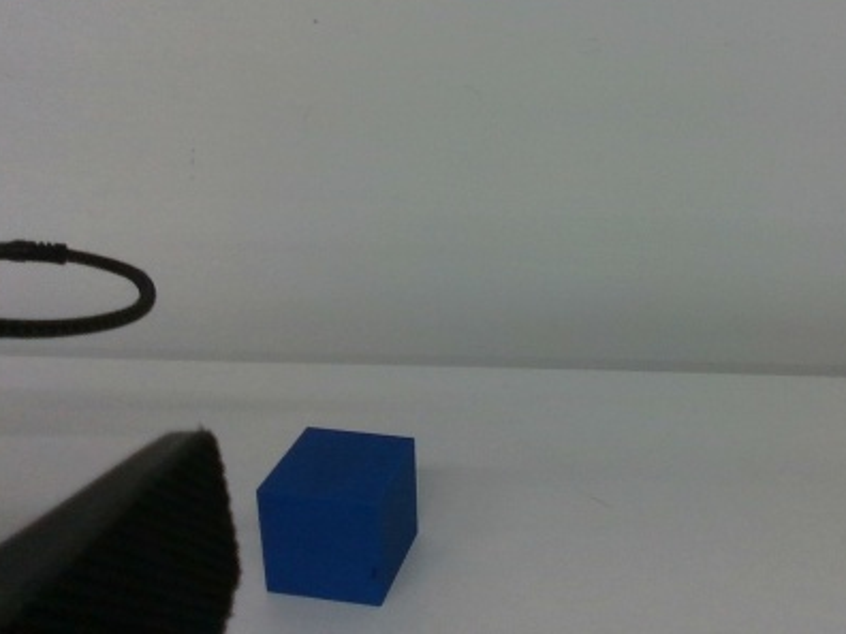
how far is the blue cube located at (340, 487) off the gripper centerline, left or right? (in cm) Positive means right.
-10.2

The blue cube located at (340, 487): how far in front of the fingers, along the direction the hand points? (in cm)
24.5

